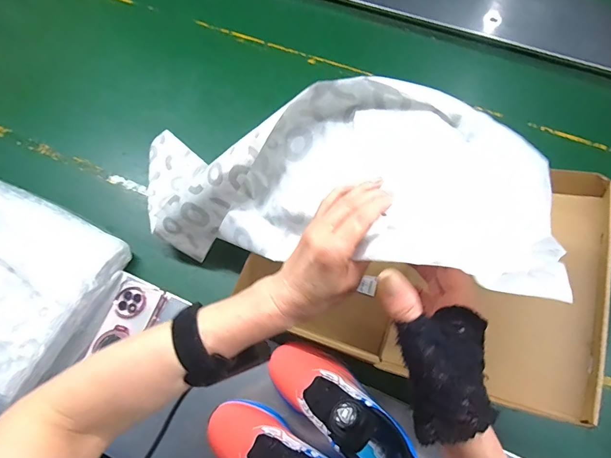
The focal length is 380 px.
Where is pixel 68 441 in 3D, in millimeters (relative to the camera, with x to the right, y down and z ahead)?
(-166, 151, 288)

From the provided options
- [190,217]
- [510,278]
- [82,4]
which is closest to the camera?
[510,278]

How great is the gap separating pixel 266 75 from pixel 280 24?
0.252 m

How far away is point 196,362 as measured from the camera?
1.043ft

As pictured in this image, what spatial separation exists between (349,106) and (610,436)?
0.624 m

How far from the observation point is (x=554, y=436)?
54.0 cm

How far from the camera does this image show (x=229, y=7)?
3.456 feet

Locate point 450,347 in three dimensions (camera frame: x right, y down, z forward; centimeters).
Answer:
(9.8, 8.0, 24.7)

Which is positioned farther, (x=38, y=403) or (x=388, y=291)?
(x=38, y=403)

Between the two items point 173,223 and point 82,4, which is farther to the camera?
point 82,4

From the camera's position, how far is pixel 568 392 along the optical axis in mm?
403

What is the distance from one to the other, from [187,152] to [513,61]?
2.706ft

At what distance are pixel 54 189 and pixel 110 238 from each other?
0.836ft

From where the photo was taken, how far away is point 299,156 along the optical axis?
1.698 ft

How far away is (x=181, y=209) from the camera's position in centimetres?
63.5

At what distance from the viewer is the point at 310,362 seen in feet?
1.782

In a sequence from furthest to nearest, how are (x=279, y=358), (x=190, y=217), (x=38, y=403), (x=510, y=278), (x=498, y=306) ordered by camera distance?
(x=190, y=217), (x=279, y=358), (x=498, y=306), (x=38, y=403), (x=510, y=278)

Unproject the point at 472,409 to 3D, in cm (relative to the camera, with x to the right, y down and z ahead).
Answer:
(11.1, 12.0, 24.1)

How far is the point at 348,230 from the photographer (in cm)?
30.4

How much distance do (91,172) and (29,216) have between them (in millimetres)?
166

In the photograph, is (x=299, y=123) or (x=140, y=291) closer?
(x=299, y=123)

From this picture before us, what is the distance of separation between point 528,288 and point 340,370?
37.5 centimetres

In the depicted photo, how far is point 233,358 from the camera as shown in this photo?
34.1 centimetres
